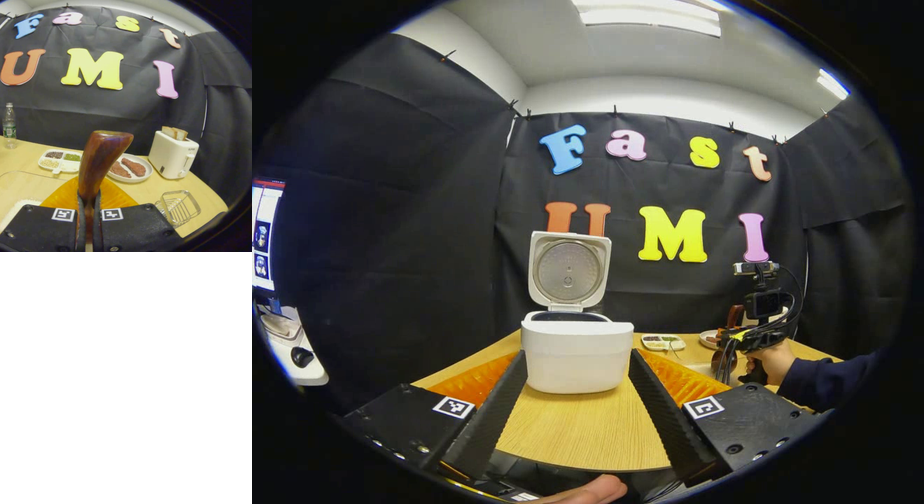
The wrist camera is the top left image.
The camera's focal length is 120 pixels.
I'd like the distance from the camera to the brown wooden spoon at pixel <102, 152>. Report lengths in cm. 7.4 cm
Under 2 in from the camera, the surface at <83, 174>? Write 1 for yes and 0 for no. 0
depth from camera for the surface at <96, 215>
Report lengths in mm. 58 mm
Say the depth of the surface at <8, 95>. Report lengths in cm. 43.1 cm
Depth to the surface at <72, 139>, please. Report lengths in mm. 615 mm
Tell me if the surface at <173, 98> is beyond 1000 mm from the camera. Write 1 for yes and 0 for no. 0
